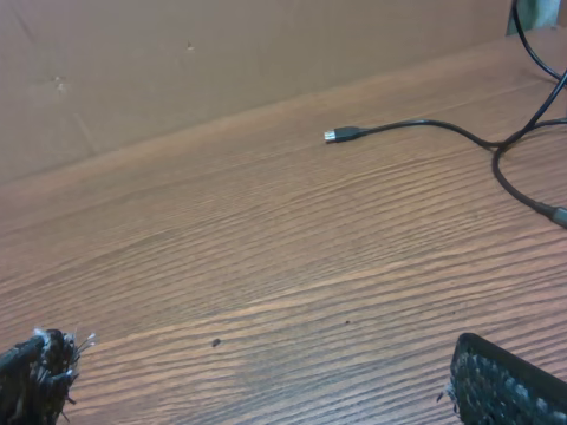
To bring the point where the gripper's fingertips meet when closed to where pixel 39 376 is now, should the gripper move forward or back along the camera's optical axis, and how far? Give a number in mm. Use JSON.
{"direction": "back", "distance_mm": 18}

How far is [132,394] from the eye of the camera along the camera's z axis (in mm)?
249

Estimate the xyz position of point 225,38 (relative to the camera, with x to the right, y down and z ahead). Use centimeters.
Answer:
(-8.2, -24.4, 53.2)

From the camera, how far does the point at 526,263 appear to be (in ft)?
0.88

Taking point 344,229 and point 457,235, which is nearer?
point 457,235

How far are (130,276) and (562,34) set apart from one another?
666 millimetres

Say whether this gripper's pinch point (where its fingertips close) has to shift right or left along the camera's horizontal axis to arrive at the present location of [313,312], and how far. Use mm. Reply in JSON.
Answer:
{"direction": "right", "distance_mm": 25}

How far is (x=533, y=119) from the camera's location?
0.38 meters

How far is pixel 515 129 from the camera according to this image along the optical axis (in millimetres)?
400

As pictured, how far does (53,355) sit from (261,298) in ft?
0.71

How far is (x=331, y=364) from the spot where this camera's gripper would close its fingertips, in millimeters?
161

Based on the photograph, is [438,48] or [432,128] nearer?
[432,128]

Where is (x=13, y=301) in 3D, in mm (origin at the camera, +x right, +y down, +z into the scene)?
(-255, 84, 349)

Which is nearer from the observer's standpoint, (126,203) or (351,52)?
(126,203)

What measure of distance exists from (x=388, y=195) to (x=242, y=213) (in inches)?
5.54

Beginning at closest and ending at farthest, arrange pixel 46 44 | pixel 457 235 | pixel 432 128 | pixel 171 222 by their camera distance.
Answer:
pixel 457 235 < pixel 171 222 < pixel 432 128 < pixel 46 44

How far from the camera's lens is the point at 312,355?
24.6 centimetres

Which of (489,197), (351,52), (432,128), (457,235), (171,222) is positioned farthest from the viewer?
(351,52)

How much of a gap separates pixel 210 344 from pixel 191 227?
0.14 metres

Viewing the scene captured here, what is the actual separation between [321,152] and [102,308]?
0.28 meters

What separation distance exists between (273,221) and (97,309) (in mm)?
172

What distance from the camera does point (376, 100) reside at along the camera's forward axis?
1.720 ft

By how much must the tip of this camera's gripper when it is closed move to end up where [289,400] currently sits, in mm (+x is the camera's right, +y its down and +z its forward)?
(8, 77, 132)

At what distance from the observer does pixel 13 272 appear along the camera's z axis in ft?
1.26

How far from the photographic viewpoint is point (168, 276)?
33.2cm

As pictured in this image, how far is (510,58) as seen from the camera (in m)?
0.54

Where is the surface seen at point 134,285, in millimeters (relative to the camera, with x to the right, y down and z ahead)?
(-132, 64, 333)
